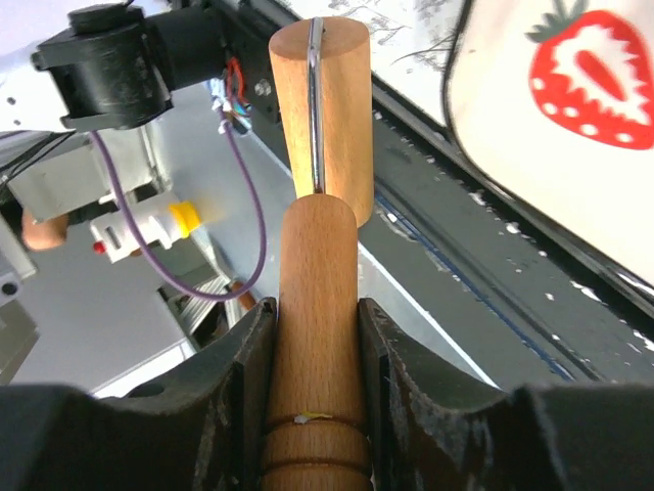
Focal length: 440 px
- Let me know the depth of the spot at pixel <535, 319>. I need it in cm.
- Roughly 26.3 cm.
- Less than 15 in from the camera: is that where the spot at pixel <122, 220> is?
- Nope.
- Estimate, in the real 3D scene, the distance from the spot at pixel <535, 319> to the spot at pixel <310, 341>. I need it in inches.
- Roughly 7.5 in.
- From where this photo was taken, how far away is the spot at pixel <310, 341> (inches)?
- Roughly 4.8 in.
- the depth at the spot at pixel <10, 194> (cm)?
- Roughly 77.6 cm.
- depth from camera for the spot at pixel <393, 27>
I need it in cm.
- Roughly 25.2 cm.
